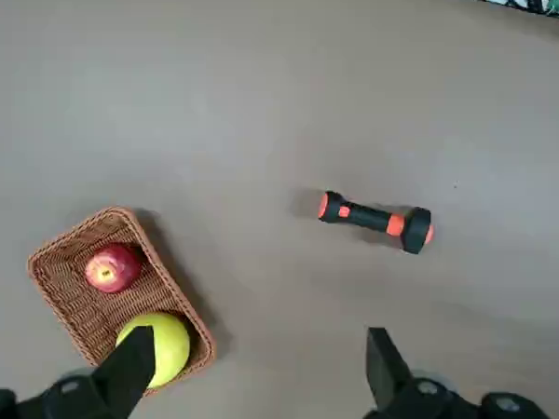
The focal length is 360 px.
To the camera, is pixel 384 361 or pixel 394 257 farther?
pixel 394 257

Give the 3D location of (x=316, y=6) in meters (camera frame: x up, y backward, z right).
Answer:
(0.326, -0.580, 0.059)

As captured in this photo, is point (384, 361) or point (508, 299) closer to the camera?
point (384, 361)

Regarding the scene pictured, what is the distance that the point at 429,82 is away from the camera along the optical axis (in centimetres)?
58.7

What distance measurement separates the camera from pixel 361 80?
0.589m

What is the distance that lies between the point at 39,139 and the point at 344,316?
0.595 metres

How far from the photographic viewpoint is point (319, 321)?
24.65 inches

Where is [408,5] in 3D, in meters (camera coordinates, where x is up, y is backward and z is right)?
(0.327, -0.578, 0.207)

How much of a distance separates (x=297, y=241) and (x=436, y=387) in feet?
1.709

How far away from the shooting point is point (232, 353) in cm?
63.4

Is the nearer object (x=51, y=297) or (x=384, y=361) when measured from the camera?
(x=384, y=361)

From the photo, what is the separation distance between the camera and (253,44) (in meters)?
0.586

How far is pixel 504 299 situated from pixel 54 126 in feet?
2.688

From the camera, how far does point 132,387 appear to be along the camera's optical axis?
12.0 cm

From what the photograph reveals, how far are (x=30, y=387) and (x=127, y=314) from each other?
234 millimetres

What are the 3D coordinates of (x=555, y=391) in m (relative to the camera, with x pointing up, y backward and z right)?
(-0.326, -0.632, 0.494)

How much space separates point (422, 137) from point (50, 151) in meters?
0.618

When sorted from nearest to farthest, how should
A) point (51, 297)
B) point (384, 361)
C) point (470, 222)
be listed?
point (384, 361)
point (51, 297)
point (470, 222)

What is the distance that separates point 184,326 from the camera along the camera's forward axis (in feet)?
1.892

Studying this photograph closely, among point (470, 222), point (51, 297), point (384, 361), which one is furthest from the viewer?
point (470, 222)

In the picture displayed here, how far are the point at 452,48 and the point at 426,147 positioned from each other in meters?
0.162

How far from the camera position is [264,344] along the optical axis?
631 mm

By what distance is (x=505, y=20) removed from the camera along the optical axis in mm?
577
